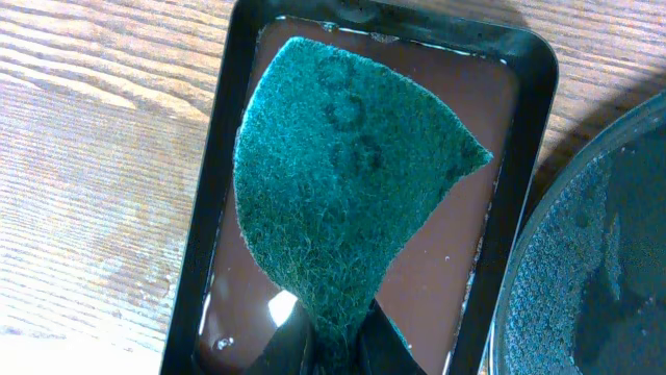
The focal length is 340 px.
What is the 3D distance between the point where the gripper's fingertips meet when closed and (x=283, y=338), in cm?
3.1

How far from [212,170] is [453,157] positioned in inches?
6.53

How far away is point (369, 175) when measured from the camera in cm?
7.4

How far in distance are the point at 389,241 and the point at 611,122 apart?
232 mm

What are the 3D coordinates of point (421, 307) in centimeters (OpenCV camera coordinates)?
(5.8, 8.0, 22.6)

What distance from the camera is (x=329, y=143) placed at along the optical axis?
2.99 inches

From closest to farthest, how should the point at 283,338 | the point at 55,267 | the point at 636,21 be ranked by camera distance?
the point at 283,338 → the point at 636,21 → the point at 55,267

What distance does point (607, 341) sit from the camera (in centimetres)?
22.4

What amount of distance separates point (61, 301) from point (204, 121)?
17.7cm

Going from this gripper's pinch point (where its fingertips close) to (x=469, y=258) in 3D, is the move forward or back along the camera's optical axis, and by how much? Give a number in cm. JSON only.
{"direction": "forward", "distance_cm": 12.6}

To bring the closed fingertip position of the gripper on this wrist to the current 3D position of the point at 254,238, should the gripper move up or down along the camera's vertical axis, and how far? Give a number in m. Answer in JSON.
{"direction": "up", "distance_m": 0.022}

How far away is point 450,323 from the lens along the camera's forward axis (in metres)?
0.224

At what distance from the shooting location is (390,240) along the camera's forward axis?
0.240ft

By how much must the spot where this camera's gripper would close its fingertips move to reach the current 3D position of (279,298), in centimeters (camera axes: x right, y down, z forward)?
(-3.8, 4.3, 14.0)

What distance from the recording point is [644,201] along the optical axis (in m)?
0.217

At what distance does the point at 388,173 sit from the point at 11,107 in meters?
0.314

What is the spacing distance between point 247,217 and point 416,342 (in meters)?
0.194

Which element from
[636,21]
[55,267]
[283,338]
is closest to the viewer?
[283,338]

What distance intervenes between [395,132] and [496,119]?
0.551 ft

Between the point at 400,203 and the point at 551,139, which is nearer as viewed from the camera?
the point at 400,203

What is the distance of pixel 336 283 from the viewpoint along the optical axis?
0.070 metres

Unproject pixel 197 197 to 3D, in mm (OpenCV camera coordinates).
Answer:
(-82, 6, 200)

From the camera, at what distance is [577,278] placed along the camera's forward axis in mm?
222

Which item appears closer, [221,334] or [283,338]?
[283,338]

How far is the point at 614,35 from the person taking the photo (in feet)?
0.715

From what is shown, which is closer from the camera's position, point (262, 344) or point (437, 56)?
point (437, 56)

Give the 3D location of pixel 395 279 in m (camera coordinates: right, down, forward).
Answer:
(0.040, 0.062, 0.227)
